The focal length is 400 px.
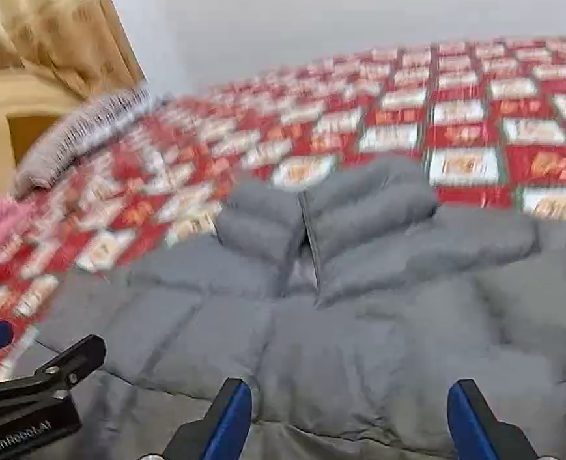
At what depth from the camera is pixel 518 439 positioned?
0.068m

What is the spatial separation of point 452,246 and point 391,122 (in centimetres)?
36.0

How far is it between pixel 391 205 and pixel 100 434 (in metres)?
0.269

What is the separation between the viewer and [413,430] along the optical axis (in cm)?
16.6

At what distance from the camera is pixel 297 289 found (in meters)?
0.308

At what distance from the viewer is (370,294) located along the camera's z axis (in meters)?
0.260

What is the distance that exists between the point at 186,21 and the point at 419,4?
134.6 centimetres

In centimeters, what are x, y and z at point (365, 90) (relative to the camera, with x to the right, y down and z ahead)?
(15.8, -28.8, 77.4)

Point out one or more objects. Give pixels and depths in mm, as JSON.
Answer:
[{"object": "grey puffer jacket", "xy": [376, 303], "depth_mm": 247}]

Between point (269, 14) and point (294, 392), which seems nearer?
point (294, 392)

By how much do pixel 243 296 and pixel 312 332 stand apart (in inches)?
2.80

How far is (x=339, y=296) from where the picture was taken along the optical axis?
0.897 ft

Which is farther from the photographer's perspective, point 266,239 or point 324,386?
point 266,239

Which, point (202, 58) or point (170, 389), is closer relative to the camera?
point (170, 389)

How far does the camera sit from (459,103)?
1.862 feet

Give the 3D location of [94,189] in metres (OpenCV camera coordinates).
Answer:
(-0.420, -0.098, 0.822)

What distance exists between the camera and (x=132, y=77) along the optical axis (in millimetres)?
1852

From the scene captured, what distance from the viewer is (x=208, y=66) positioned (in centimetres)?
232.7
